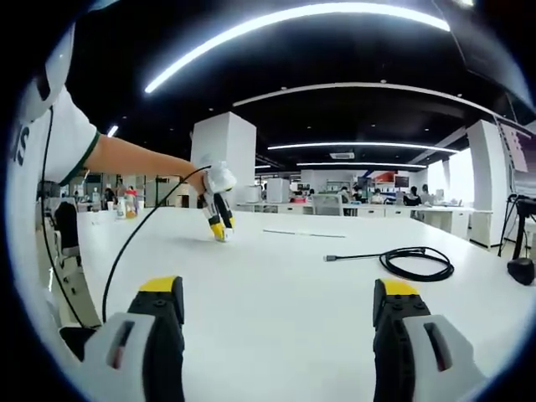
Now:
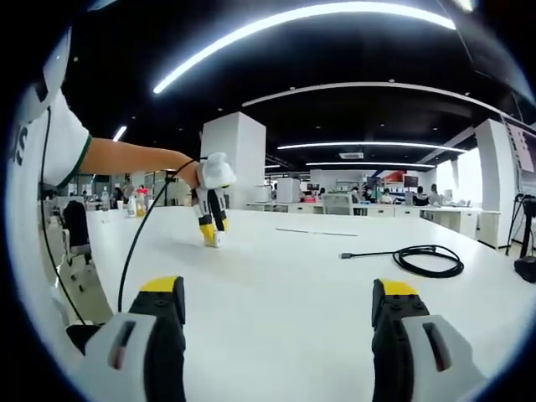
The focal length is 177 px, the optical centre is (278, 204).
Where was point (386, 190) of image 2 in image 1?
[377, 190]
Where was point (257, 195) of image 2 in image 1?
[247, 195]
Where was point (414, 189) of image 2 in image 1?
[406, 189]
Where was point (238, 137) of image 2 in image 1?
[228, 138]
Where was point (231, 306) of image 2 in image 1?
[212, 310]
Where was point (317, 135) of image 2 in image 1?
[308, 135]
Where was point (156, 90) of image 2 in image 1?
[147, 90]
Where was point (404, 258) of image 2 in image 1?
[391, 261]
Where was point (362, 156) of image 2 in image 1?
[353, 156]
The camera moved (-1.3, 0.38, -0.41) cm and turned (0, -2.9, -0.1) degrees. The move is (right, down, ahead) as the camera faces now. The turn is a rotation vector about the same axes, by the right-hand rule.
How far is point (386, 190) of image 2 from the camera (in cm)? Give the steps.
In image 1: (377, 190)
Lens distortion: too large to triangulate
Estimated depth ≈ 528.2 cm
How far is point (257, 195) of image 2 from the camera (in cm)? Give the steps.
In image 1: (247, 195)
Lens distortion: small
Corrected for the turn = (247, 195) rotated by (0, 2.9, 0.1) degrees = (256, 195)
Shift in x = 256 − 257 = -1 px, too small to triangulate
Estimated depth ≈ 320.1 cm
